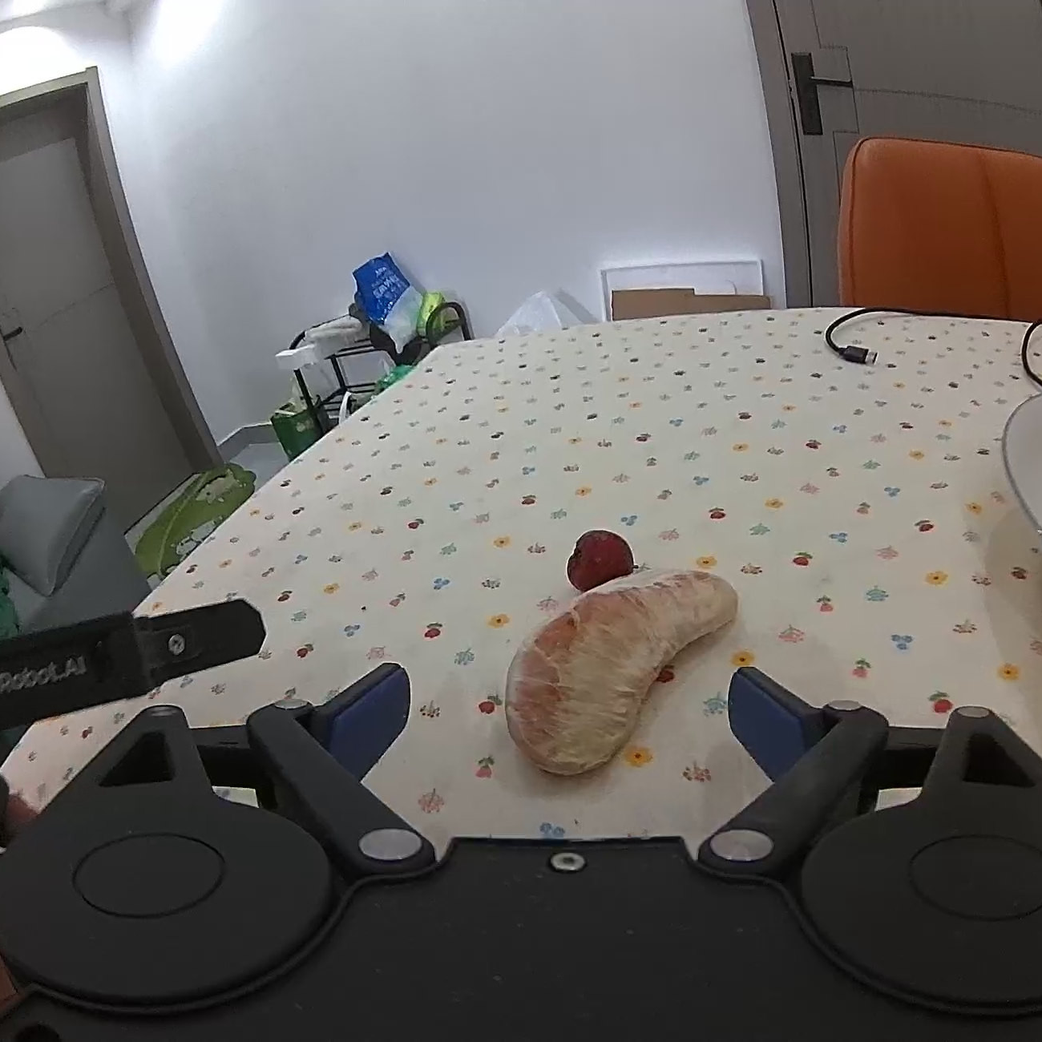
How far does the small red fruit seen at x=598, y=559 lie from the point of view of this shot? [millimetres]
About 212 millimetres
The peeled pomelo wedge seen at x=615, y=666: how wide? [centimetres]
About 3.6 centimetres
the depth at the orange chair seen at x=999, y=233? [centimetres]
About 48.0 centimetres
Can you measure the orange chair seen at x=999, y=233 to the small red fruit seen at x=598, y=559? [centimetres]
About 64.4 centimetres
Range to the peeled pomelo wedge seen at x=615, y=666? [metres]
About 0.177 metres
